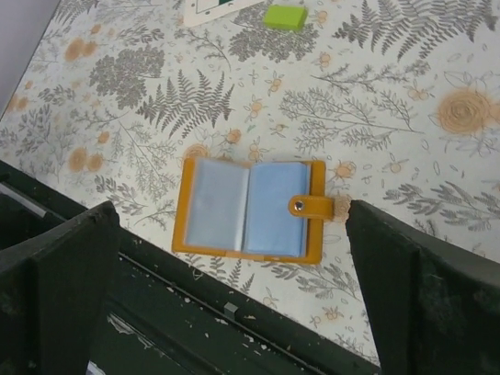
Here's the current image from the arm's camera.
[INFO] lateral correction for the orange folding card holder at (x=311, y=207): right
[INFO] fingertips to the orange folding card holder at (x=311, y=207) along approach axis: 124 millimetres
